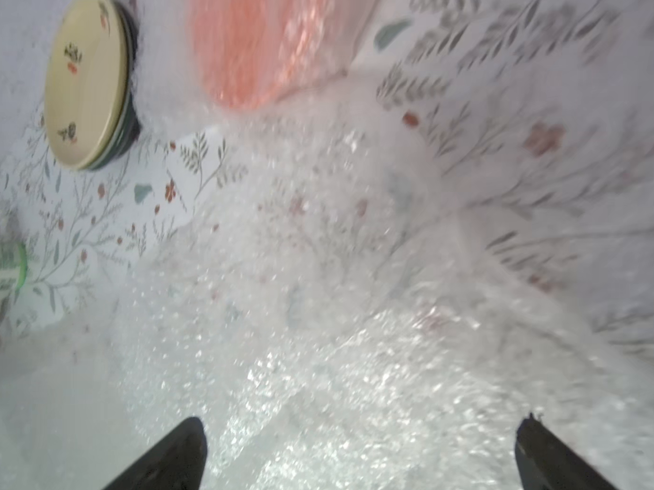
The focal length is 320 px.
What side-to-side motion aligns the claw with the cream plate at pixel x=89, y=57 (centimeters)? Return JSON. Count left as positive.
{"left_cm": 28.0}

For this image, determine the depth of the cream plate at pixel x=89, y=57. In centimeters, please. Return JSON.
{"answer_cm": 32.2}

